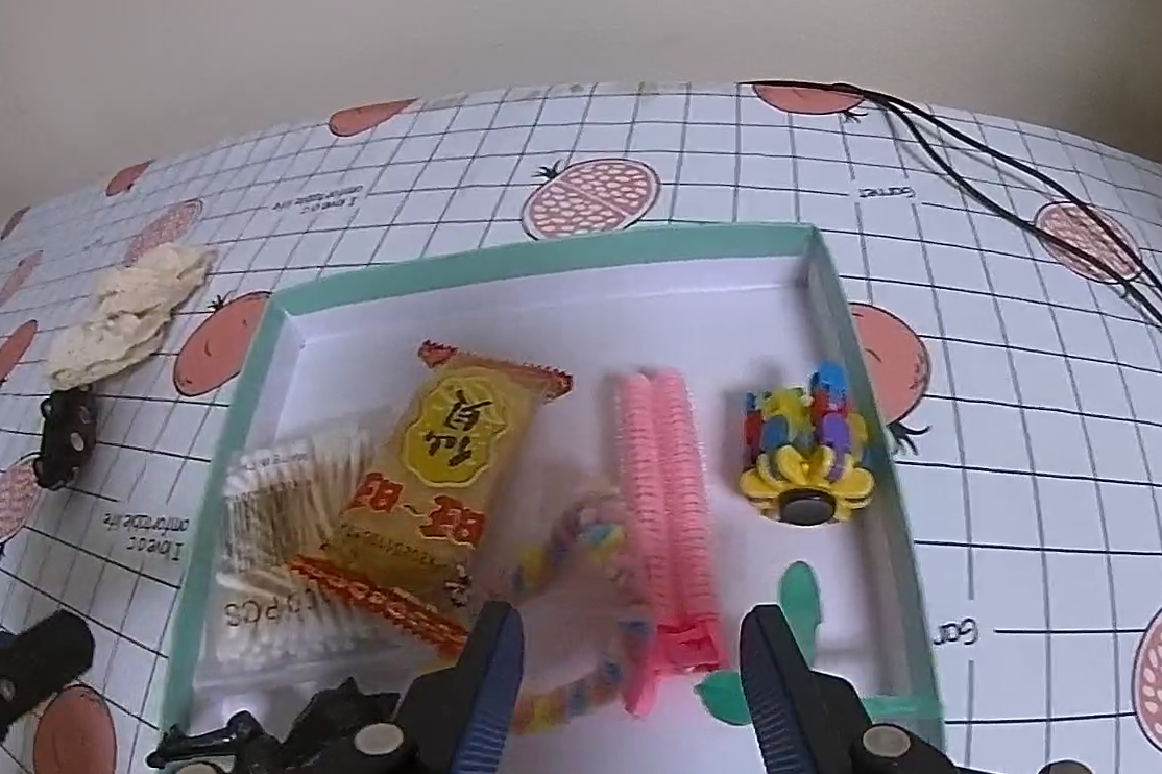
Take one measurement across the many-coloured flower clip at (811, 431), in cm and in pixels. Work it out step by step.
Actual size ≈ 4.6 cm
Opposite edges: (802, 526), (817, 370)
Apparent size = √((817 - 802)² + (526 - 370)²) = 157 px
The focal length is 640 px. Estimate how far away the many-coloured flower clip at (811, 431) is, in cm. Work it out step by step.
Depth = focal length · actual size / apparent size = 640 · 4.6 / 157 = 18.8 cm
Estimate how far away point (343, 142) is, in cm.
36.2
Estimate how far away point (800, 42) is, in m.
0.340
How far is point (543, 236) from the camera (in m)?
0.283
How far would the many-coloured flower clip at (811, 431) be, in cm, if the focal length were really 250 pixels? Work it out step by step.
Depth = focal length · actual size / apparent size = 250 · 4.6 / 157 = 7.3 cm
